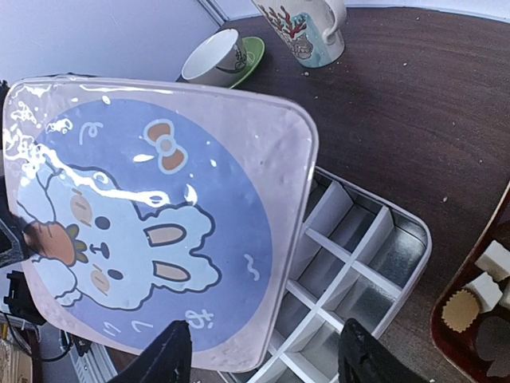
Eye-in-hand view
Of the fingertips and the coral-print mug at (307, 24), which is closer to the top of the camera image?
the coral-print mug at (307, 24)
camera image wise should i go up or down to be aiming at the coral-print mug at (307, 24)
up
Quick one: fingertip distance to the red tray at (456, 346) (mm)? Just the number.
166
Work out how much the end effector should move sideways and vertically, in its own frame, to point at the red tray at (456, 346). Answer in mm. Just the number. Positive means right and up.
[146, -77]
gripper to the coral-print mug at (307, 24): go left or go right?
right
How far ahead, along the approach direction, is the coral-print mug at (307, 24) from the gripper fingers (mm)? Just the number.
275
